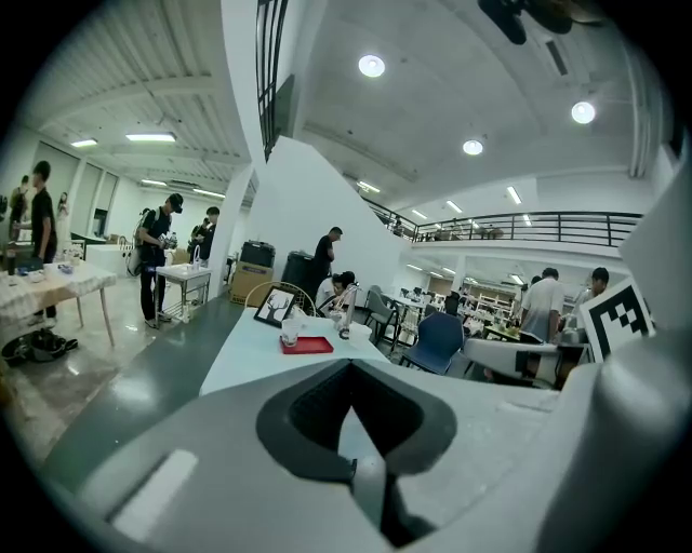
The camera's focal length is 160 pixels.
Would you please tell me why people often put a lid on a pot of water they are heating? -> A lid keeps the heat in, so the water boils sooner.
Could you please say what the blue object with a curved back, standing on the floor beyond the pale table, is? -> It is a chair.
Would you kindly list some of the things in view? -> People, tables, chairs, boxes, a railing, ceiling lights and a gripper.
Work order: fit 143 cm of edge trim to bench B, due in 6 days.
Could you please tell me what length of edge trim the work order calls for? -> The work order calls for 143 cm of edge trim.
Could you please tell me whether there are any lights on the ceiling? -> Yes, there are several lights on the ceiling.
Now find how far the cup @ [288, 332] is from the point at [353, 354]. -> about 0.3 m
